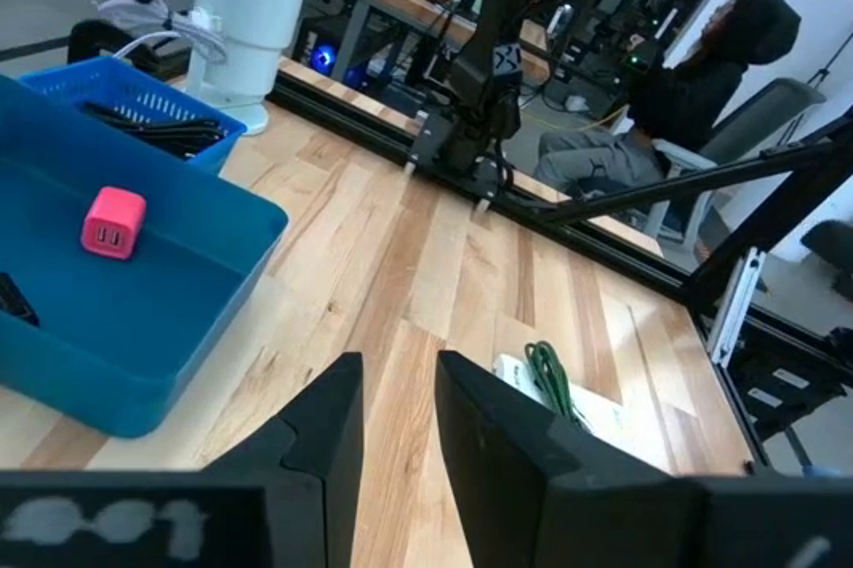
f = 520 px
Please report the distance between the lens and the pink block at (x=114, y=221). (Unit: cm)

35 centimetres

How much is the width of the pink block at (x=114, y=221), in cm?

3 centimetres

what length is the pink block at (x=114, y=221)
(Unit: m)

0.05 metres

